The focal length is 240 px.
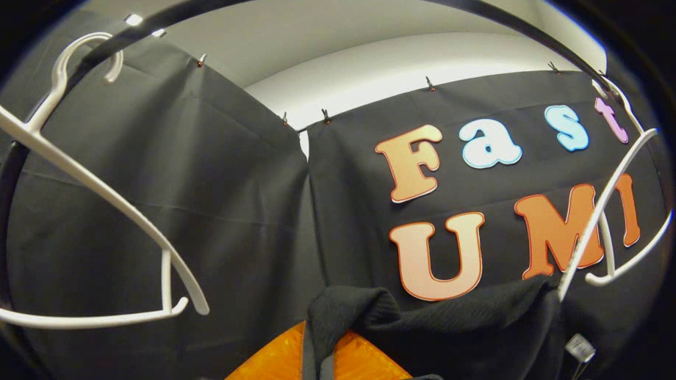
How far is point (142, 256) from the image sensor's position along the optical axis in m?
0.342

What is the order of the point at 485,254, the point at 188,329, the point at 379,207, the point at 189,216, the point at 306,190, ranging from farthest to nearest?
the point at 306,190 → the point at 379,207 → the point at 485,254 → the point at 189,216 → the point at 188,329

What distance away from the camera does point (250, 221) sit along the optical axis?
672 mm

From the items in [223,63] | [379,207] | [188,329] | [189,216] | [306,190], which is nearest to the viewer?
[188,329]

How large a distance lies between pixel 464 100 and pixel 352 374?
1027 mm

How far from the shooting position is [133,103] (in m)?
0.382

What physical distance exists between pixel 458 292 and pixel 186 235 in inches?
31.03

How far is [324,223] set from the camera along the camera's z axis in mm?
952

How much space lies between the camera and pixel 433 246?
70.2cm

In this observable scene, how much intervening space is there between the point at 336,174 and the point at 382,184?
0.240 m

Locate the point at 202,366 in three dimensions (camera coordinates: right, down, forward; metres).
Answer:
(-0.305, 0.456, 0.321)

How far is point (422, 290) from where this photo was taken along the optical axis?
66.6 centimetres

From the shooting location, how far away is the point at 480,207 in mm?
655

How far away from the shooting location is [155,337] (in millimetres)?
282

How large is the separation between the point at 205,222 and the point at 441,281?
71.9 centimetres

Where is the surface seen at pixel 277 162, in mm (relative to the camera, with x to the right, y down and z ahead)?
(-244, -131, 930)

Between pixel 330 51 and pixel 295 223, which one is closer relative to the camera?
pixel 295 223

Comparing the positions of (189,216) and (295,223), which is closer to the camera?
(189,216)

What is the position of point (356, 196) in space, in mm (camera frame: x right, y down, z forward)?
(76, 31, 950)

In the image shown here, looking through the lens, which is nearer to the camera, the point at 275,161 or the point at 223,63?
the point at 275,161

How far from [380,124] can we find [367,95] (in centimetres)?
33.3

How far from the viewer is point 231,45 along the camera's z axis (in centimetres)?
134.2

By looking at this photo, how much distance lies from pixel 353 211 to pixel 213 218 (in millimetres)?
549
